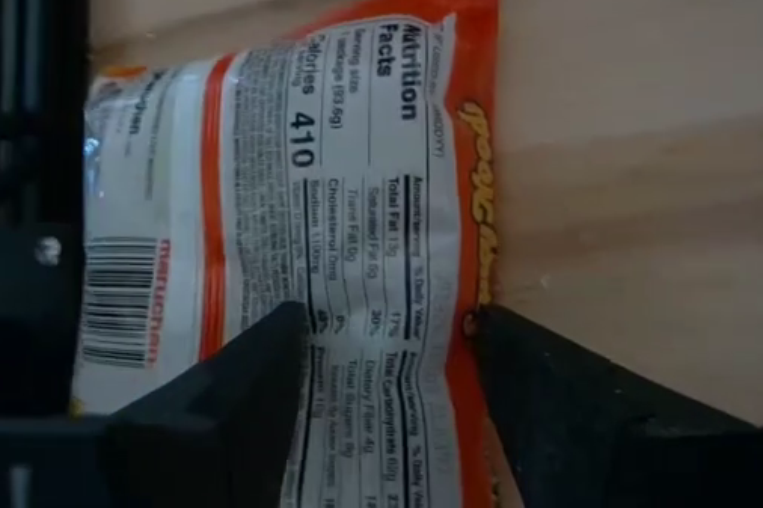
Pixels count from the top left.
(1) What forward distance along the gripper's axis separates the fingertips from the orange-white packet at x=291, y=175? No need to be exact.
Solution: 1 centimetre
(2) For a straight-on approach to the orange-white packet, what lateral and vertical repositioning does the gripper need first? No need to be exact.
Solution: Left by 2 centimetres, then up by 3 centimetres
